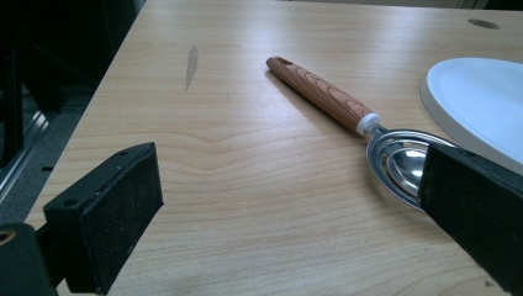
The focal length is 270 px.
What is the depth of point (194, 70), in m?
0.248
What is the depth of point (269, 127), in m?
0.195
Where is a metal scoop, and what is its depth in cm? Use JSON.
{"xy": [399, 146], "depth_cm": 17.4}
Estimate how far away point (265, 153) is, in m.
0.175
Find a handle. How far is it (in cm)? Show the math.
Location: (334, 101)
Opposite edges: (314, 102), (329, 82)
Apparent span = √((329 − 314)² + (102 − 82)²) = 25 px
True span ≈ 1.9 cm
Depth = focal length × true span / apparent span = 270 × 1.9 / 25 = 20.5 cm
